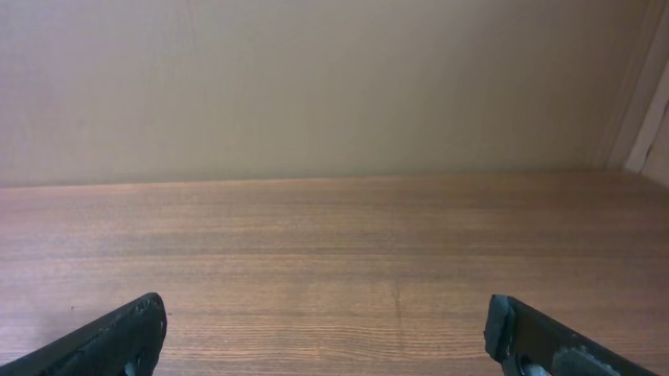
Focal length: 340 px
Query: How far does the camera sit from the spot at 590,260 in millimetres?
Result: About 390 mm.
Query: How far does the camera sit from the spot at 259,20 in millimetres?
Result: About 537 mm.
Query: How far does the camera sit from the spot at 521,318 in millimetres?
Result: About 81 mm.
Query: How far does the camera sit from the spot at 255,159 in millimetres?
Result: About 637 mm.
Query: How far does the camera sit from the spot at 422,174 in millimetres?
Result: About 650 mm.
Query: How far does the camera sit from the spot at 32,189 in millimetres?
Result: About 636 mm.
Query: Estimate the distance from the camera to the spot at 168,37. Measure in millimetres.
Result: 546 mm or so.
